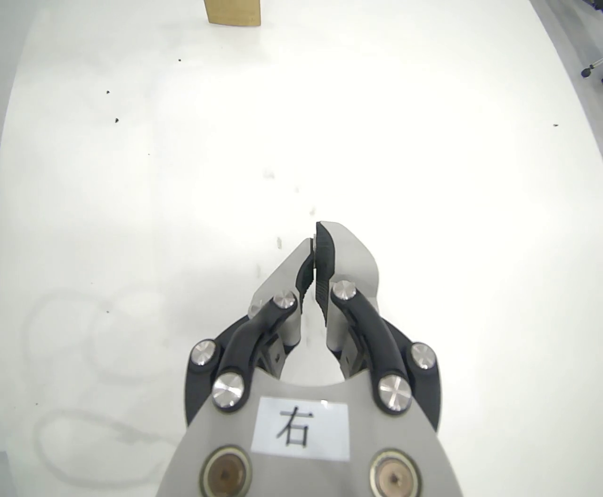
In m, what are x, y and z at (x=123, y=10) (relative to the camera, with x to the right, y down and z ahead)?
(-0.170, -0.215, 0.183)

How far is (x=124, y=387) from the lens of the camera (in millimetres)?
130

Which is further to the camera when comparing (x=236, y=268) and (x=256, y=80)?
(x=256, y=80)

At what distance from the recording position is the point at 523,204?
0.19 meters

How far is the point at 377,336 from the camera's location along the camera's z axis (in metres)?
0.07

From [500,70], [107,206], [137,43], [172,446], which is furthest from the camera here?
[500,70]

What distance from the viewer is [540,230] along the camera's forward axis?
18.6 cm

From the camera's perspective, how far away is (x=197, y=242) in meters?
0.15

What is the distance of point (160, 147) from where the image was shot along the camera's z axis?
16.1cm

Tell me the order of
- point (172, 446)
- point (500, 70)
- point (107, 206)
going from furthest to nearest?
point (500, 70)
point (107, 206)
point (172, 446)

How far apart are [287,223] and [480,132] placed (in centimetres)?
19.8

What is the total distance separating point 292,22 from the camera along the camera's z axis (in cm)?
19.6

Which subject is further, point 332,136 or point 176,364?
point 332,136

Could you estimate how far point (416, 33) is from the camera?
0.21 metres

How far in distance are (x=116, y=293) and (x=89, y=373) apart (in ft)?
0.18

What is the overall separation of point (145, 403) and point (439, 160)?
27.9cm

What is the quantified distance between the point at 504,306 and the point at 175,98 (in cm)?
30.9

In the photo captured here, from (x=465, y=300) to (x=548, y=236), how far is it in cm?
11.1

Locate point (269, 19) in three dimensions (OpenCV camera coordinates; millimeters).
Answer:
(-31, -200, 194)

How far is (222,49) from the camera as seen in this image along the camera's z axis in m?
0.18

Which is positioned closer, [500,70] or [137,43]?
[137,43]

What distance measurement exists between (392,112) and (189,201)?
0.592 feet

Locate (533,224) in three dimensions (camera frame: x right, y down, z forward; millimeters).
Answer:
(206, -11, 186)
